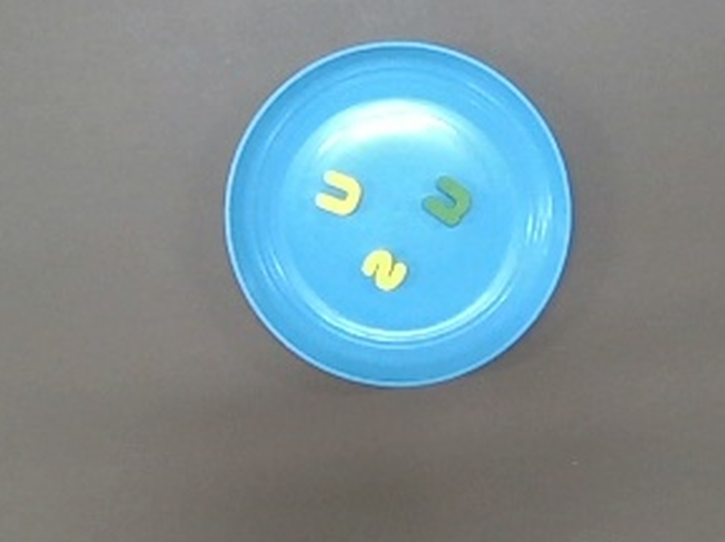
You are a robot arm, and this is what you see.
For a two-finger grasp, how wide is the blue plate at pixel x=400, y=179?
roughly 0.197 metres
